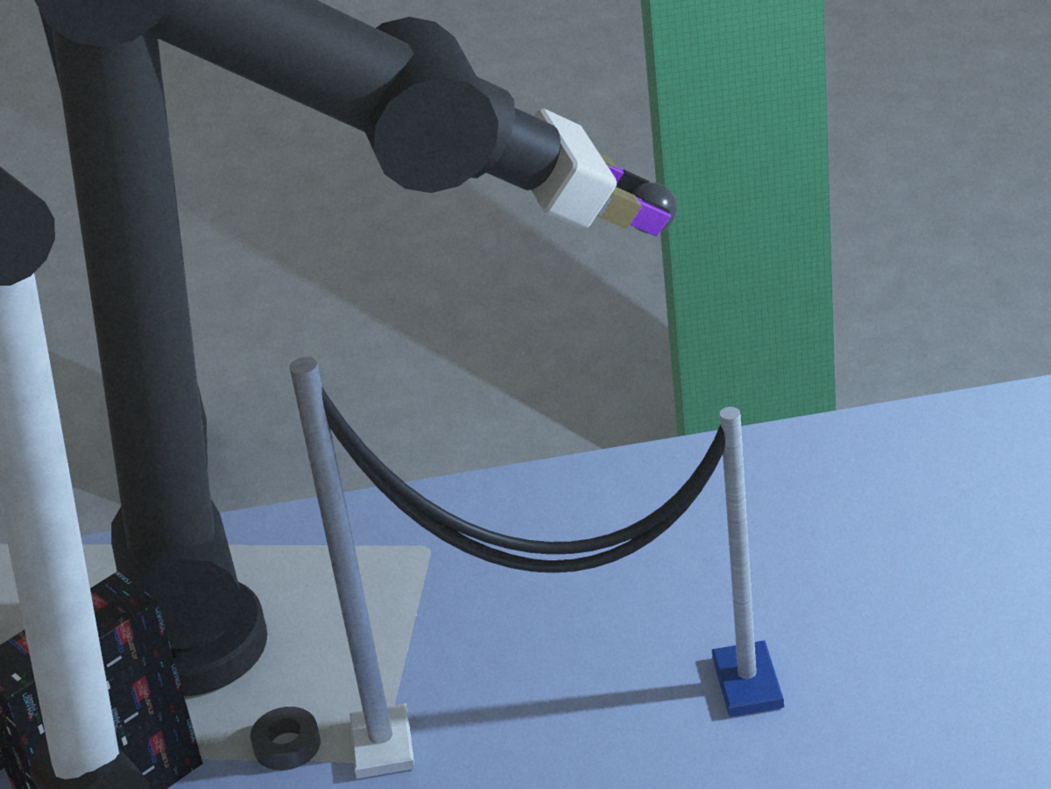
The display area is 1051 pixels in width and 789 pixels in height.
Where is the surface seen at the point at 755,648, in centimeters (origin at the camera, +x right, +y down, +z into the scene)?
(21.3, 23.5, 206.7)

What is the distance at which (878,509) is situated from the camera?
7.300ft

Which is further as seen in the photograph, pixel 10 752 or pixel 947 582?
pixel 947 582

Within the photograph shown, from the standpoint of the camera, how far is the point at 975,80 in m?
4.458

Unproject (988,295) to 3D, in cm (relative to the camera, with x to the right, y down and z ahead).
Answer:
(80.5, -17.1, 387.5)

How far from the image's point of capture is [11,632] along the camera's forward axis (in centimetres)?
221.8

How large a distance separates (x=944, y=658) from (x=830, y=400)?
1.417 meters

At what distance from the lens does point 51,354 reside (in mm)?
4041

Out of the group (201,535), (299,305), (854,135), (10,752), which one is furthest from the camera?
(854,135)

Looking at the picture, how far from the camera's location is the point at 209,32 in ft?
5.780

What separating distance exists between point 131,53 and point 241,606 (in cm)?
62.3

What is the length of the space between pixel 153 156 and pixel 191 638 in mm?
500

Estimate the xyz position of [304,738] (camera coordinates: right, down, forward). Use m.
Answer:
(-0.202, 0.313, 2.031)

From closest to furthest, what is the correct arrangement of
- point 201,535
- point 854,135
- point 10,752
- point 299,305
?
1. point 10,752
2. point 201,535
3. point 299,305
4. point 854,135

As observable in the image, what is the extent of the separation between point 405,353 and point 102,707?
2.222 metres

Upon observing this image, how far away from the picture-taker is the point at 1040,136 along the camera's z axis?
4.267 meters

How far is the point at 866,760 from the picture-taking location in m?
1.962

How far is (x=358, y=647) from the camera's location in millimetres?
1948

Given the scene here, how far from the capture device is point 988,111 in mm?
4358

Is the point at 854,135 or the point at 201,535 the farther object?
the point at 854,135

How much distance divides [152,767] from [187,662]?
13.4cm

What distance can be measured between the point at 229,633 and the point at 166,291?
39.5cm
